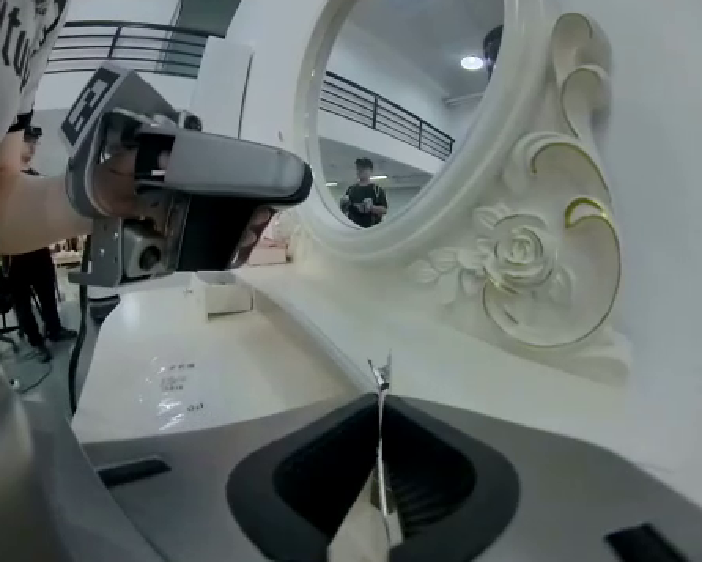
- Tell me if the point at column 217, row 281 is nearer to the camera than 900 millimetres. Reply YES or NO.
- YES
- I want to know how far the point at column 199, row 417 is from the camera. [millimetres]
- around 199 millimetres
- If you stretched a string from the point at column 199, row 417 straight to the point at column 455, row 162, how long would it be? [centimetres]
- around 34.8 centimetres
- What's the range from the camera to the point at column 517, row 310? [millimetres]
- around 174 millimetres
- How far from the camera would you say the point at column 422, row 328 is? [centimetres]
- around 25.2 centimetres
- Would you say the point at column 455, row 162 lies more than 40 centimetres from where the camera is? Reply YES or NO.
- NO
